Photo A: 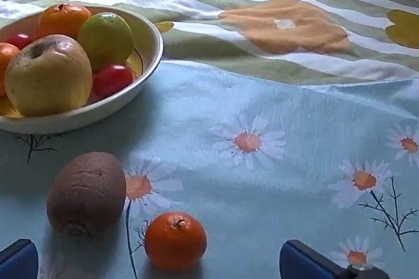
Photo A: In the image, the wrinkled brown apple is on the left.
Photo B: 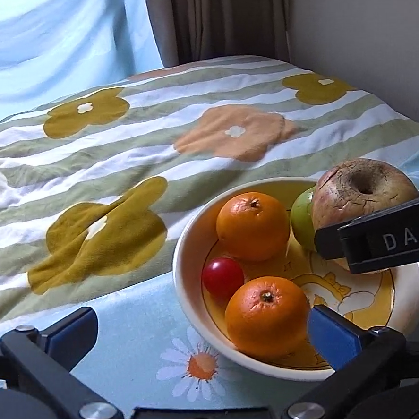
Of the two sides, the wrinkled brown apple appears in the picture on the right.
